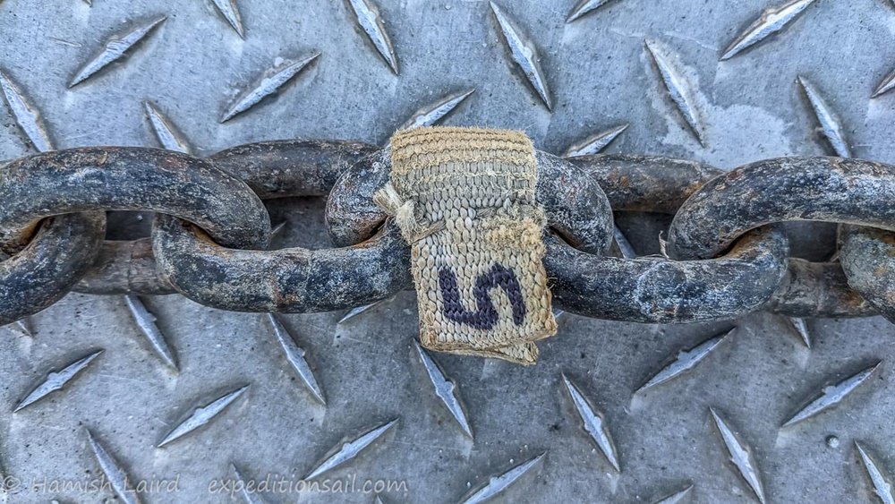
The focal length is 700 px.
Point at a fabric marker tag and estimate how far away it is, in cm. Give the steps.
Position in the image: (472, 238)
Edges: (443, 127), (504, 358)
Size in the image = √((504 - 443)² + (358 - 127)²) = 239 px
Actual size ≈ 5.8 cm
Depth = focal length · actual size / size in the image = 700 · 5.8 / 239 = 17.0 cm
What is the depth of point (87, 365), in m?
0.222
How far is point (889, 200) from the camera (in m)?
0.164
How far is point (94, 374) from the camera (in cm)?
22.3
